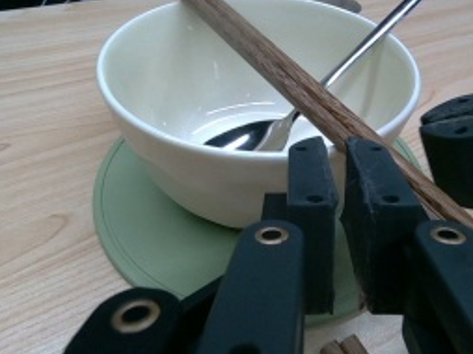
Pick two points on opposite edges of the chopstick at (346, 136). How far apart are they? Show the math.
Actual span ≈ 1.1 cm
Opposite edges: (337, 148), (362, 120)
Apparent span = √((362 - 337)² + (148 - 120)²) = 38 px
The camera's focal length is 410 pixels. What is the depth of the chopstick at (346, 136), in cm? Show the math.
Distance from the camera = focal length × actual span / apparent span = 410 × 1.1 / 38 = 11.9 cm
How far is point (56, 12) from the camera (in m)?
0.327
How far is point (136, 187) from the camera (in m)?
0.187
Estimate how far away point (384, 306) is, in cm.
6.9
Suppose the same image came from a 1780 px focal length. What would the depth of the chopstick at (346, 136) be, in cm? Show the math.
Distance from the camera = focal length × actual span / apparent span = 1780 × 1.1 / 38 = 51.5 cm
